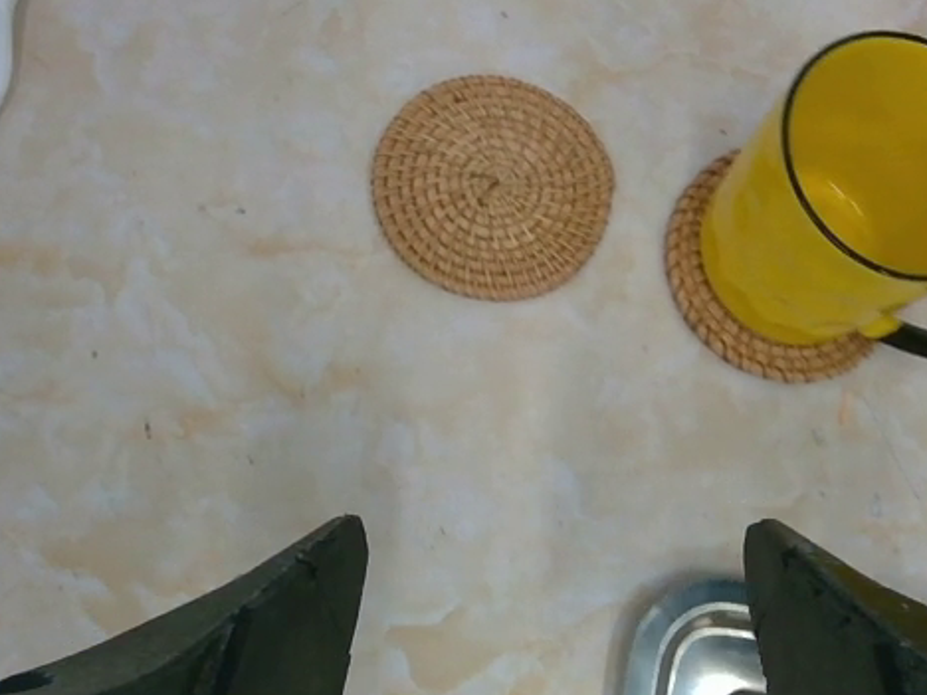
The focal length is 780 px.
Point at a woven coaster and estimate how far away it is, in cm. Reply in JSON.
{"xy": [494, 181], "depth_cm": 31.6}
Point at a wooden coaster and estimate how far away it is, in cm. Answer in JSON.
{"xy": [749, 351], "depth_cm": 32.3}
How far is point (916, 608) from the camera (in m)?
0.099
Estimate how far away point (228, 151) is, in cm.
30.5
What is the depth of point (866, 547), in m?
0.321
